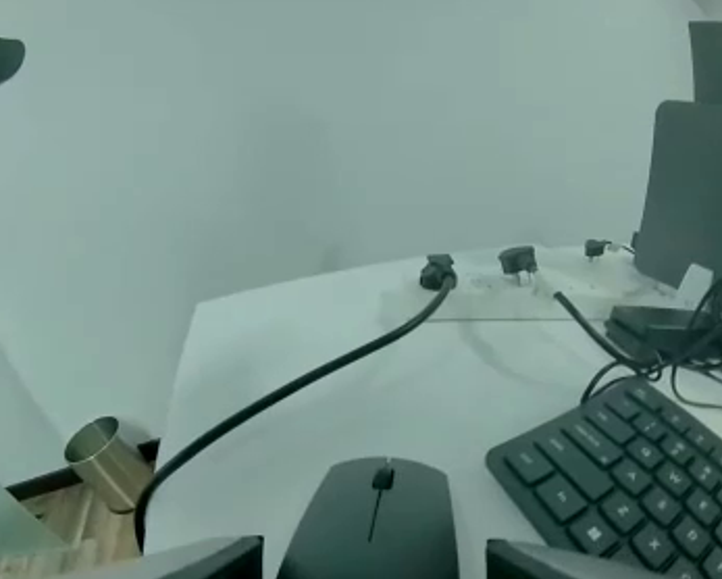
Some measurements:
Q1. Need depth of point [456, 223] from the camera.
A) 61.9 cm
B) 122.0 cm
A1. B)

Q2. How far apart are point [327, 198] and point [456, 223] in real space, point to point?
A) 50.2 cm
B) 23.6 cm
A2. A)

Q3. closest to cam between point [375, 328] and point [358, 282]?
A) point [358, 282]
B) point [375, 328]
A3. B)

